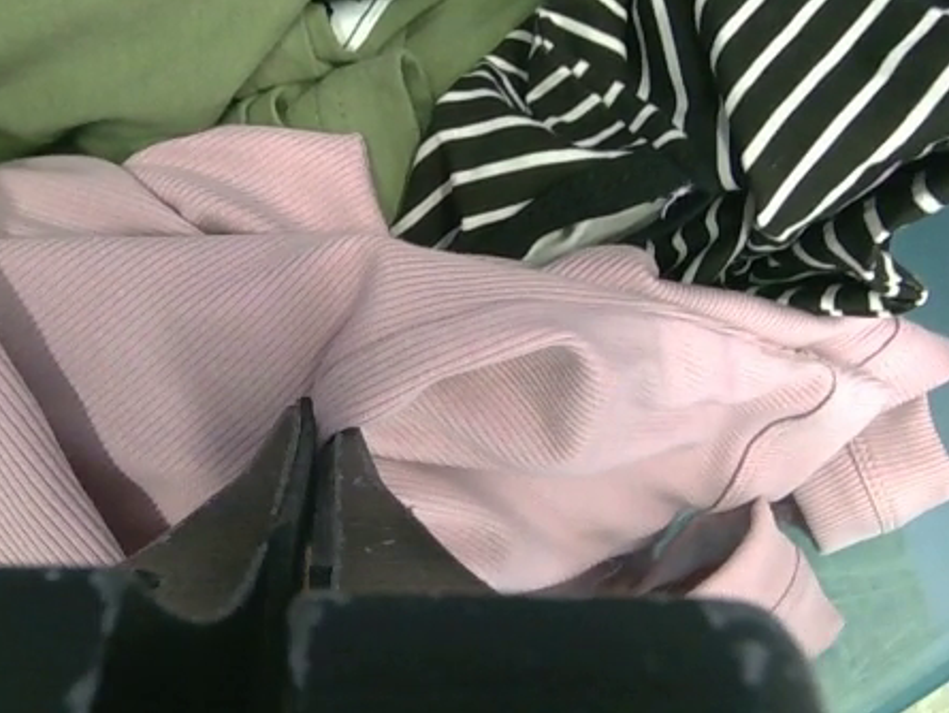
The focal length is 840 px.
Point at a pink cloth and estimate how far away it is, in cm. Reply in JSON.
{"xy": [15, 361], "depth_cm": 14.5}
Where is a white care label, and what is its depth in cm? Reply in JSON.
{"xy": [352, 16], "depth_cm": 18.0}
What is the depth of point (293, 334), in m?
0.149
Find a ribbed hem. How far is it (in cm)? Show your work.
Location: (894, 472)
Edges: (805, 514), (941, 446)
Size in pixels = √((941 - 805)² + (514 - 446)²) = 152 px
Real size ≈ 4.1 cm
Depth = focal length · real size / size in pixels = 840 · 4.1 / 152 = 22.7 cm
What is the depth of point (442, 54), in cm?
18.6
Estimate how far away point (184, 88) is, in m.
0.172
